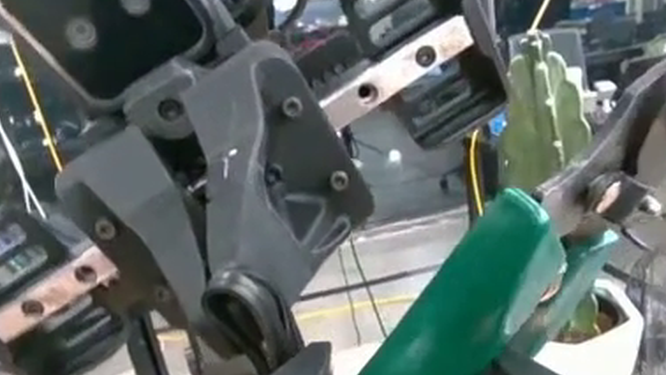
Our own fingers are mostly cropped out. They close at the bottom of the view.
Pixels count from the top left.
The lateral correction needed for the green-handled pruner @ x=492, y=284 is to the right.
